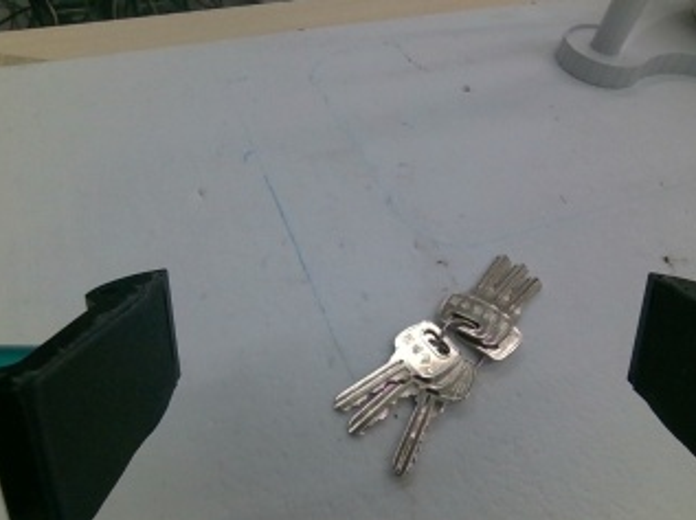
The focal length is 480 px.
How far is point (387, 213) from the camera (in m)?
0.236
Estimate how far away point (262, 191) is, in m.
0.237
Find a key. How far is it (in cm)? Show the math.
Pixel: (424, 358)
Endpoints: (342, 410), (441, 341)
Size in the image = sqrt((441 - 342)^2 + (410 - 341)^2) = 121 px
Physical size ≈ 4.9 cm
Depth = focal length * physical size / size in the image = 480 * 4.9 / 121 = 19.4 cm
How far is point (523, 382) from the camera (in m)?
0.190
